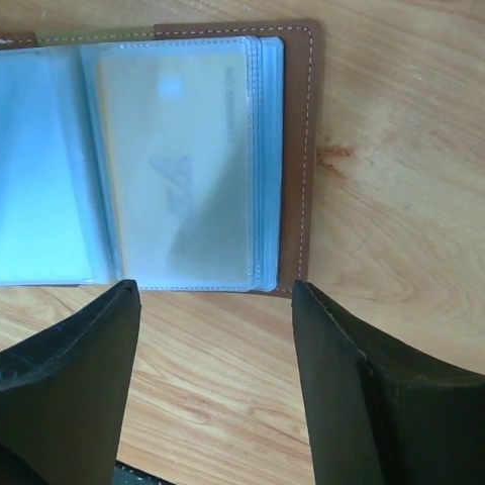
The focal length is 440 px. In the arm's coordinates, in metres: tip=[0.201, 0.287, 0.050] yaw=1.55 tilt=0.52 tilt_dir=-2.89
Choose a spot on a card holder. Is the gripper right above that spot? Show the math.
Card holder: pixel (98, 156)
Where the gripper would land: (210, 262)
Error right in the image ~ -0.042 m
Error up in the image ~ 0.041 m
Image right, in the arm's axes = (cos(yaw), sin(yaw)) = (cos(1.55), sin(1.55)) = (0.021, 1.000)
Image up, in the arm's axes = (-sin(yaw), cos(yaw)) = (-1.000, 0.021)
Move = error right * image right + error up * image up = -0.042 * (0.021, 1.000) + 0.041 * (-1.000, 0.021) = (-0.042, -0.041) m
New position = tip + move = (0.201, 0.287) + (-0.042, -0.041) = (0.159, 0.246) m
Distance to move = sqrt((-0.042)**2 + (-0.041)**2) = 0.059 m
Lined up (within 0.02 m)? 0.059 >= 0.02, so no
